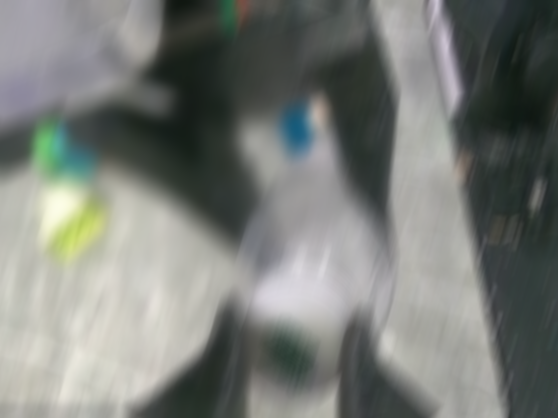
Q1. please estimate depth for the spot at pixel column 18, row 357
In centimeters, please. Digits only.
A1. 43.1

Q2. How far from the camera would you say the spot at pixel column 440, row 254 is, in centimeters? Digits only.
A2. 39.5

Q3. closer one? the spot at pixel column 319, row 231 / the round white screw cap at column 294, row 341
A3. round white screw cap at column 294, row 341

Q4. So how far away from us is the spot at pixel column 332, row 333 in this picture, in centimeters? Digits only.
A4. 13.3

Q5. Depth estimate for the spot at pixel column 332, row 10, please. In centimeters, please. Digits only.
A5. 13.9

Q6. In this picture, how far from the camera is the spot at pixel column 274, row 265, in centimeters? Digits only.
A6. 16.7

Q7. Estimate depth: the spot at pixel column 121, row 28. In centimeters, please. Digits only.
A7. 9.8

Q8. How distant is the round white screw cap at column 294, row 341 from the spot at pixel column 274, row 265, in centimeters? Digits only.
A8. 5.2

